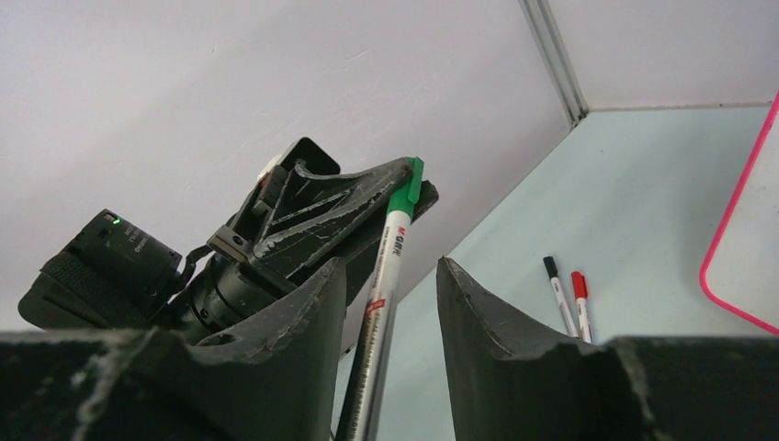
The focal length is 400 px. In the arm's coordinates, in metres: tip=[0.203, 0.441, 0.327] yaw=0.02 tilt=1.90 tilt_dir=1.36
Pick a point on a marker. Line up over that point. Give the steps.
Marker: pixel (550, 265)
Where the gripper would land: (391, 267)
Error right in the picture: about 0.058 m
Error up in the picture: about 0.301 m
Picture right, in the arm's axes = (cos(yaw), sin(yaw)) = (cos(0.02), sin(0.02)) = (1.000, 0.020)
Picture up, in the arm's axes = (-sin(yaw), cos(yaw)) = (-0.020, 1.000)
Move = error right * picture right + error up * picture up = 0.058 * (1.000, 0.020) + 0.301 * (-0.020, 1.000) = (0.052, 0.302) m
New position = tip + move = (0.203, 0.441) + (0.052, 0.302) = (0.255, 0.743) m
Length of the move = sqrt(0.052^2 + 0.302^2) = 0.306 m
Already lined up (within 0.02 m)? 0.306 >= 0.02, so no
